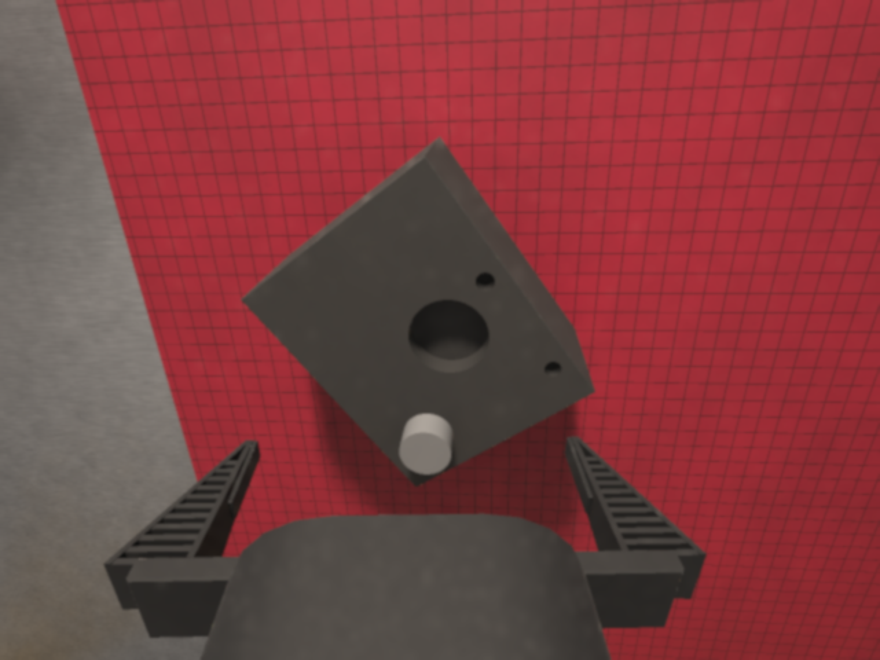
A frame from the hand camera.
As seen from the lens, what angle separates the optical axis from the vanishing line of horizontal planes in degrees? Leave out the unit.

64

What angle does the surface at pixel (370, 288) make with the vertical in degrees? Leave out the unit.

90

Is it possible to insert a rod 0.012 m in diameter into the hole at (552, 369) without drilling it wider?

no

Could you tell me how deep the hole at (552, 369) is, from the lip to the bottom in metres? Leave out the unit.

0.006

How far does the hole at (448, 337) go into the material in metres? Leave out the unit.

0.012

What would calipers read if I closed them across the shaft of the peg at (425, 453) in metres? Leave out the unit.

0.025

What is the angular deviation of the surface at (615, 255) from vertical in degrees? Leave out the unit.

90

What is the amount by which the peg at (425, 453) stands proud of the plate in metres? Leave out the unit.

0.015

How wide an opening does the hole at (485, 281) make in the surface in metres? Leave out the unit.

0.008

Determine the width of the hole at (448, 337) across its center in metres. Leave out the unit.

0.038

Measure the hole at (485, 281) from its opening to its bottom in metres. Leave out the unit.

0.007

